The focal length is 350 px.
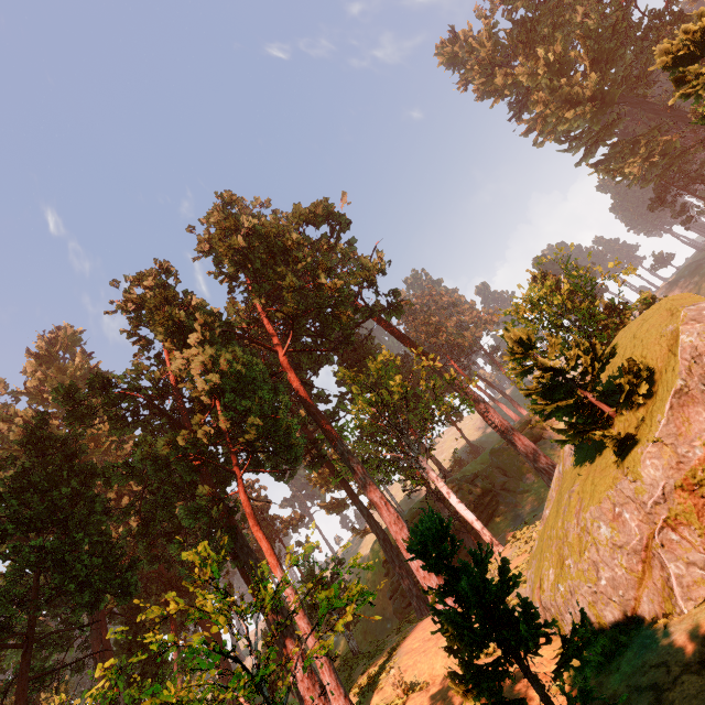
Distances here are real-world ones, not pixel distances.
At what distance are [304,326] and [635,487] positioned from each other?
91.9 feet

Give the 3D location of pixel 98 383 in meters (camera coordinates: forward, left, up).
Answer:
(22.52, 16.22, -2.01)

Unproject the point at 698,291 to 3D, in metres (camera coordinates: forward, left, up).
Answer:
(58.66, -57.65, 10.17)

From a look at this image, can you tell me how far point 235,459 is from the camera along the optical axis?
65.9 feet

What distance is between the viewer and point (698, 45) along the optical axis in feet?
51.0

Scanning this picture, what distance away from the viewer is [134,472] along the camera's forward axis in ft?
71.7

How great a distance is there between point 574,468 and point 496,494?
105 ft

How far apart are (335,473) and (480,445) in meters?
42.9

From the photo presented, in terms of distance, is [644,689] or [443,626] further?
[644,689]

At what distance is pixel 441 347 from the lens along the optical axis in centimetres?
6594

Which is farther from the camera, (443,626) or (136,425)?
(136,425)

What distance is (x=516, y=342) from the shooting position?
10789mm

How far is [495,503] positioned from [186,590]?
106ft

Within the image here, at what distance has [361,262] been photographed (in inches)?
1377

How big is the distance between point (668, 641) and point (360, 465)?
54.9ft

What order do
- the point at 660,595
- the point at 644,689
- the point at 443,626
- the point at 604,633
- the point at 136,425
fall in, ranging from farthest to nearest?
1. the point at 136,425
2. the point at 604,633
3. the point at 660,595
4. the point at 644,689
5. the point at 443,626

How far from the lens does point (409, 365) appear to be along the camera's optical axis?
187 ft

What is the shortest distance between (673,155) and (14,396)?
112 metres

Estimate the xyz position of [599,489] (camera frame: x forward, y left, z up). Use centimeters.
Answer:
(836, -586, -325)

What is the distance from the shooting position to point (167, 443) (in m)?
19.4

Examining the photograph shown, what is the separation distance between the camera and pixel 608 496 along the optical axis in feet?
26.3

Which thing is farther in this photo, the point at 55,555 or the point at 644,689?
the point at 55,555

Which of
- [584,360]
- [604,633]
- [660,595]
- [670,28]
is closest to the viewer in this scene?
[660,595]
